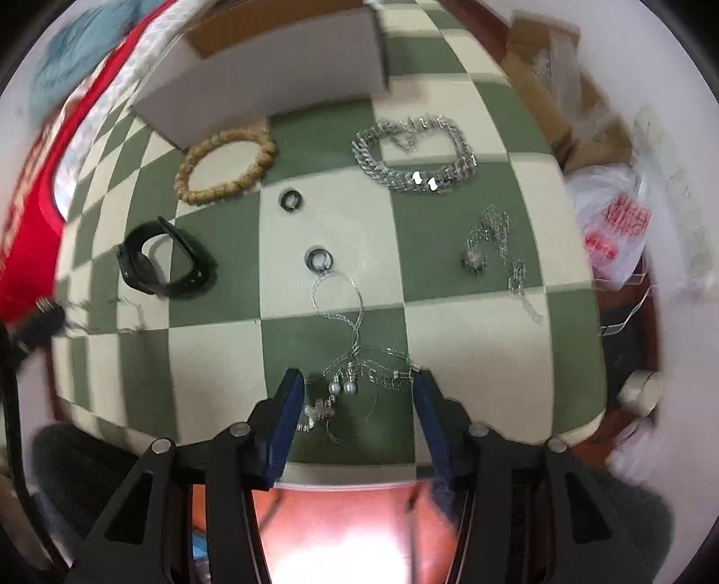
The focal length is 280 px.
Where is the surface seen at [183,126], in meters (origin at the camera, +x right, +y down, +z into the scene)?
(-0.136, -0.139, 0.150)

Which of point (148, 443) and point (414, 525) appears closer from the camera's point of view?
point (148, 443)

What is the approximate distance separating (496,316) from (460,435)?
7.2 cm

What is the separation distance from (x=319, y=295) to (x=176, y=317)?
104 millimetres

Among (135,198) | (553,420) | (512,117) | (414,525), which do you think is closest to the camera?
(553,420)

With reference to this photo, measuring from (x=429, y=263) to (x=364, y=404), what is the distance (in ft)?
0.25

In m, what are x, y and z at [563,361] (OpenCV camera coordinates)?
(0.110, 0.030, 0.116)

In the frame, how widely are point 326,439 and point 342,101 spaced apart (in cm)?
21.3

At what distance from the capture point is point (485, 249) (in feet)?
0.43

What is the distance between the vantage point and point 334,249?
5.62 inches

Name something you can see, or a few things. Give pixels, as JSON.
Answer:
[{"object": "tangled silver pearl necklace", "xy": [355, 359]}, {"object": "thick silver chain", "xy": [415, 152]}, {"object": "plastic bag", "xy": [615, 225]}, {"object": "small silver chain", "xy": [490, 224]}]

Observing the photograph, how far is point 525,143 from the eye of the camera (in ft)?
0.43

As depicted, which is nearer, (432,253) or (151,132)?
(432,253)

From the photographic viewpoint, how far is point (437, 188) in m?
0.14

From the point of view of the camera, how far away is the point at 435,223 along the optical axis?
0.14 metres

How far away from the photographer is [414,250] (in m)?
0.14

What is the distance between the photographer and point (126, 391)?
16.1 cm

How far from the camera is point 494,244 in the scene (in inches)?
5.08
